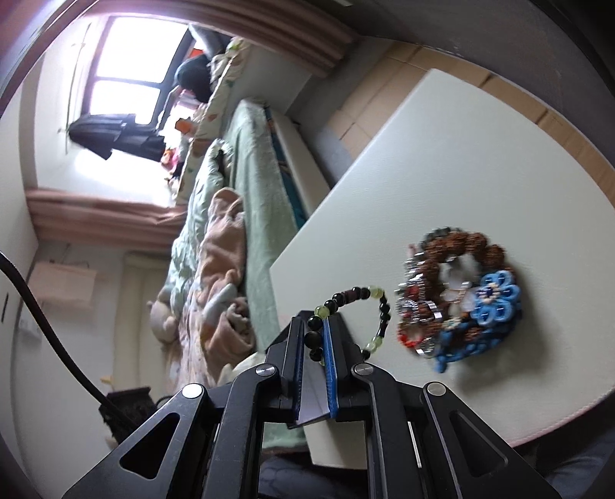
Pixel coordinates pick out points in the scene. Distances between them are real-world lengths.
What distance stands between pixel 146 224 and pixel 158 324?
3.160 feet

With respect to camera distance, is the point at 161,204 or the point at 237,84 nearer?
the point at 237,84

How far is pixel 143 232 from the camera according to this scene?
183.4 centimetres

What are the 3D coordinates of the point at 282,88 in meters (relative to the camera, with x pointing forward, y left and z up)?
(1.310, 0.198, 1.226)

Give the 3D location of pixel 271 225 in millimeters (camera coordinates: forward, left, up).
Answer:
(546, 92, 92)

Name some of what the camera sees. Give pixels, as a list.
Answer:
- beaded bracelet (361, 307)

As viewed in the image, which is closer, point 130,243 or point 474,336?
point 474,336

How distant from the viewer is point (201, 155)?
5.120 feet

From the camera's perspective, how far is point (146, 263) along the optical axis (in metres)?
2.138

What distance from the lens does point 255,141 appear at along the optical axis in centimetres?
82.3

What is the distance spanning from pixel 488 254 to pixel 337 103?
1354 millimetres

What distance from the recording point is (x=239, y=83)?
1.189 meters

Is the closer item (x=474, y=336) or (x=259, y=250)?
(x=474, y=336)

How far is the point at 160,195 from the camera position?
6.266ft

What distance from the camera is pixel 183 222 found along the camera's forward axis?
190.3cm

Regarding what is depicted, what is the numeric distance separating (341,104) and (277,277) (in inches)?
45.58

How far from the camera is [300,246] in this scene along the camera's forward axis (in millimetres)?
371

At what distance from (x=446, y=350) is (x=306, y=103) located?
179.1 centimetres
